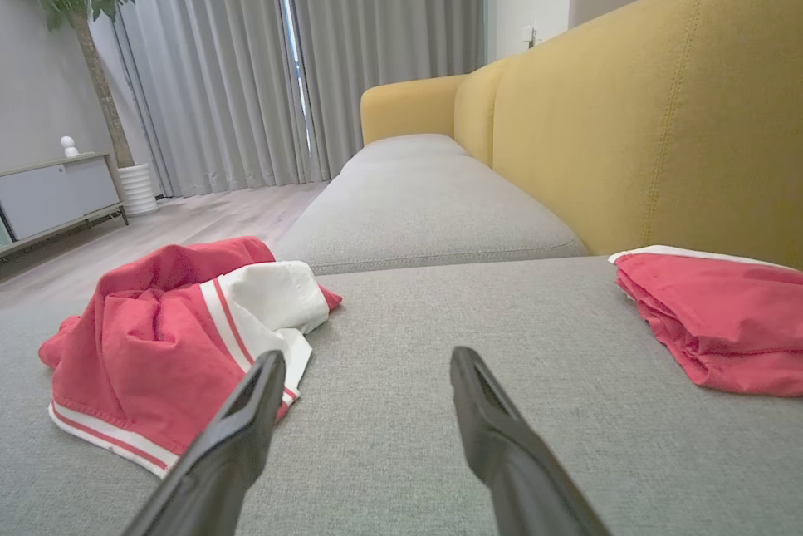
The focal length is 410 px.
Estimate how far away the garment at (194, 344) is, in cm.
28.3
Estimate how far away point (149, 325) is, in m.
0.243
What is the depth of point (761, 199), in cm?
50.6
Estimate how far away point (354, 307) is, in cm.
38.0
